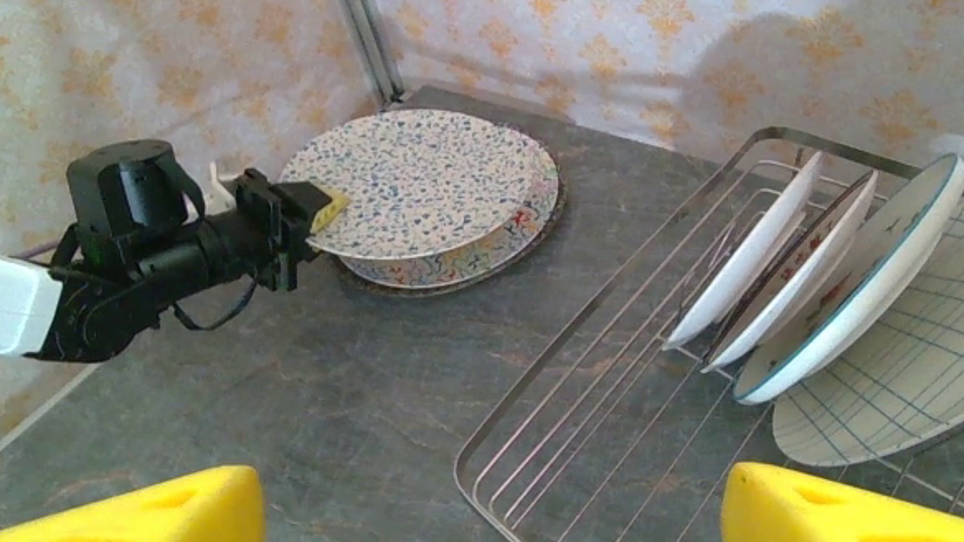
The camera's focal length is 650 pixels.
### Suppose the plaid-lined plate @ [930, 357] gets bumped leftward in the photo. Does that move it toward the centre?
yes

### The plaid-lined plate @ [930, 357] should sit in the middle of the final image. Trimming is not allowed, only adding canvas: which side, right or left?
right

